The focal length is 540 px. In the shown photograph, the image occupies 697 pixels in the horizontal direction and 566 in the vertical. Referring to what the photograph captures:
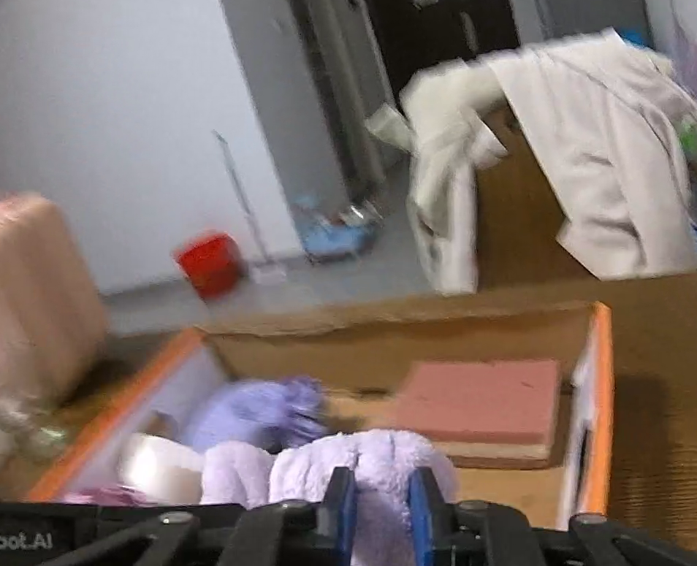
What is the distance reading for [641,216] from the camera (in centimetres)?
82.1

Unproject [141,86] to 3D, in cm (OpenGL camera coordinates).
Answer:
(-115.7, 112.1, -275.1)

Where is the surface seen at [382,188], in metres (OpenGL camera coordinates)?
(0.249, 0.719, -4.058)

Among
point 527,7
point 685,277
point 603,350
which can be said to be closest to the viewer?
point 603,350

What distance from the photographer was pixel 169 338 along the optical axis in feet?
2.171

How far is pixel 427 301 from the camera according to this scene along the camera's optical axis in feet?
1.762

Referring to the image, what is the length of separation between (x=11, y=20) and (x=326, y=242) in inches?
103.01

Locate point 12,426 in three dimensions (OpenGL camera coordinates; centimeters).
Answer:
(-37.7, -14.5, -50.6)

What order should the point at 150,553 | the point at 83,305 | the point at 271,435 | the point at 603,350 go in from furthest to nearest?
the point at 83,305 → the point at 271,435 → the point at 603,350 → the point at 150,553

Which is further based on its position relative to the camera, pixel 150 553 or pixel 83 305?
pixel 83 305

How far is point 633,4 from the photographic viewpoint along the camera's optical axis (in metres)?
2.218

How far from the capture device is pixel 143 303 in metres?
3.300

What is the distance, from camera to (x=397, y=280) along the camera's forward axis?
8.197ft

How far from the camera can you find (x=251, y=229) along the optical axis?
117.89 inches

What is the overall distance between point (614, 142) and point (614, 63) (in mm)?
140

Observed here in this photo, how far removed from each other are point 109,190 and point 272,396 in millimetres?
3171

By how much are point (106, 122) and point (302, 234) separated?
1386 mm

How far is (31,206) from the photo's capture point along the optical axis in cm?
57.5

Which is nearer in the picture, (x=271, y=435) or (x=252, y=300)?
(x=271, y=435)

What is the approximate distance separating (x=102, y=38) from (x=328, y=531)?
10.770ft

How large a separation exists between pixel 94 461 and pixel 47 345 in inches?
10.70

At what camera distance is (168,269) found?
328.2 centimetres

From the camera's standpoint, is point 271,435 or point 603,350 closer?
point 603,350
